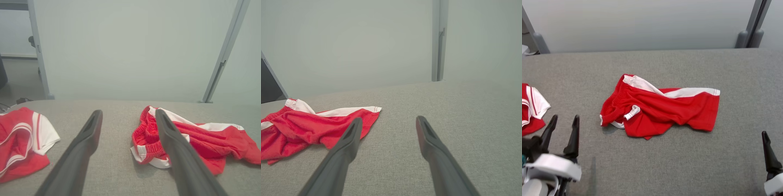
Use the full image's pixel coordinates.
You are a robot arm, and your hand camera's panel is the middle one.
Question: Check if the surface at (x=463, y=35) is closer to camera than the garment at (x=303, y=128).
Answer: no

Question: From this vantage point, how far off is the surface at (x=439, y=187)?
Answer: about 62 millimeters

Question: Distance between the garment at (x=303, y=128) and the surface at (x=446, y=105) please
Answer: about 339 millimeters

